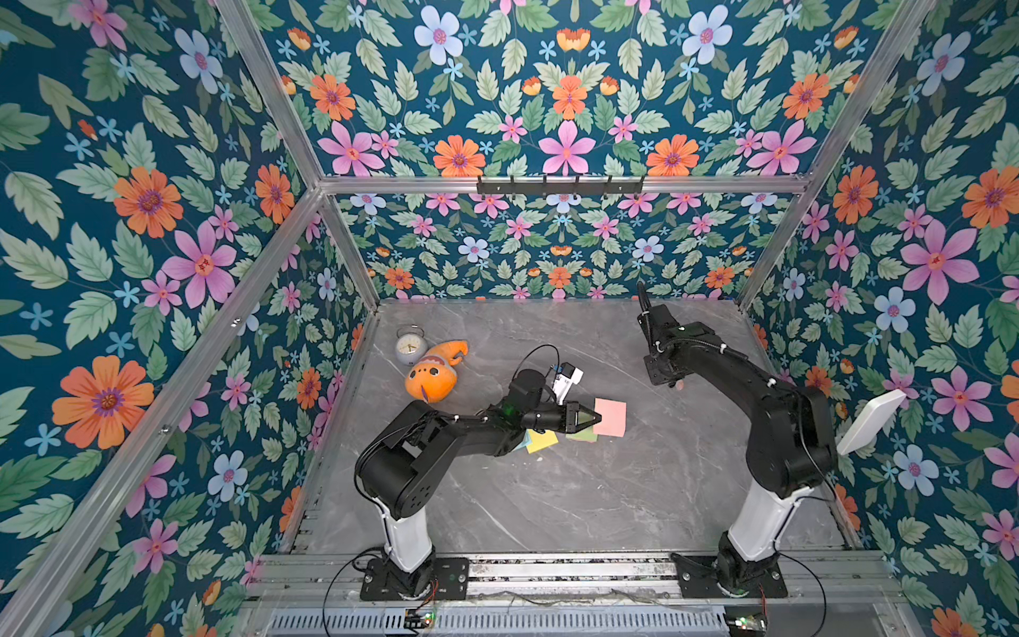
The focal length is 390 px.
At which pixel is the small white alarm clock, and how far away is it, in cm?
(411, 343), 106.9 cm
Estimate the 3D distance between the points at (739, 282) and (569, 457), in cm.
78.2
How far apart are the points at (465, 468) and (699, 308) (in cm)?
84.8
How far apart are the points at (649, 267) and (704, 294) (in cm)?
22.4
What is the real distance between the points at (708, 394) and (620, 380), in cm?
23.0
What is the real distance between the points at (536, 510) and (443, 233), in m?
0.750
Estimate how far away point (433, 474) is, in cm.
49.2
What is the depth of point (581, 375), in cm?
83.3
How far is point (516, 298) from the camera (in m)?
1.261
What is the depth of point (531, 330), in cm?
115.8
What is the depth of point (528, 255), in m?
1.142
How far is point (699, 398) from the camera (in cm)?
100.7
